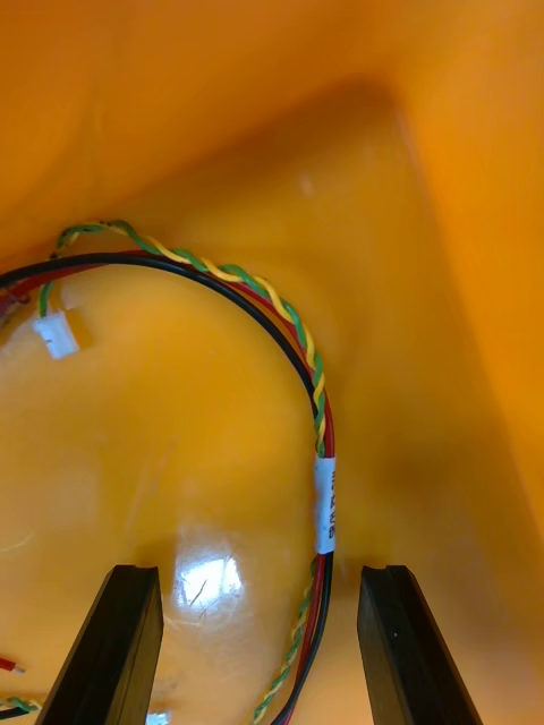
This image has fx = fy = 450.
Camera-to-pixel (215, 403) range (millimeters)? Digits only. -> 92
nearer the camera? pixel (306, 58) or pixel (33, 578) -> pixel (306, 58)
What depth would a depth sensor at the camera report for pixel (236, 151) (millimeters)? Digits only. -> 78
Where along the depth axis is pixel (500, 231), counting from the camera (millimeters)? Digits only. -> 83
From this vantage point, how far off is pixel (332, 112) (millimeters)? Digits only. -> 76
